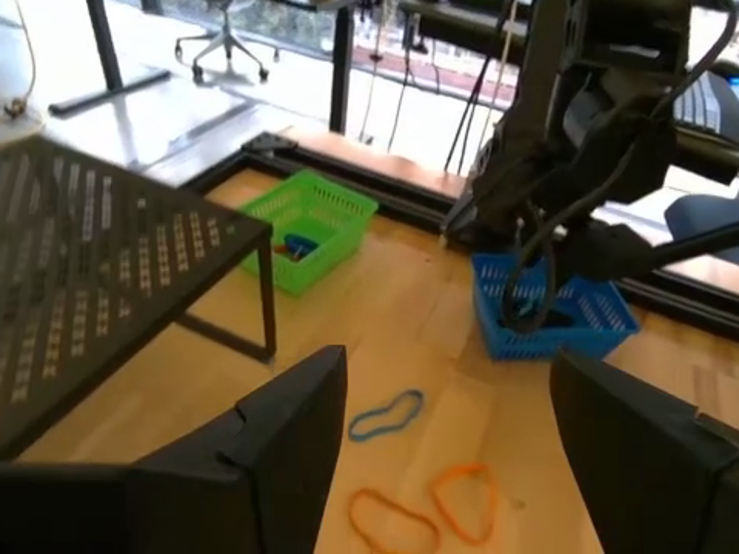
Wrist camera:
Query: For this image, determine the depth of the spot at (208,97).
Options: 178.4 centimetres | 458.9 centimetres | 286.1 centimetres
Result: 286.1 centimetres
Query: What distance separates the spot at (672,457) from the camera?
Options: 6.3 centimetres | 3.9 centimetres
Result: 6.3 centimetres
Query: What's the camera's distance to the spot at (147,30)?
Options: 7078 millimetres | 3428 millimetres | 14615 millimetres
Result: 3428 millimetres
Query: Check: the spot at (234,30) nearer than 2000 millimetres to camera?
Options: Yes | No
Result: No
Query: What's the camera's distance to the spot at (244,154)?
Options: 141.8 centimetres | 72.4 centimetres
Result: 72.4 centimetres
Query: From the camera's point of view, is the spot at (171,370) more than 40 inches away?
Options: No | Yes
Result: No
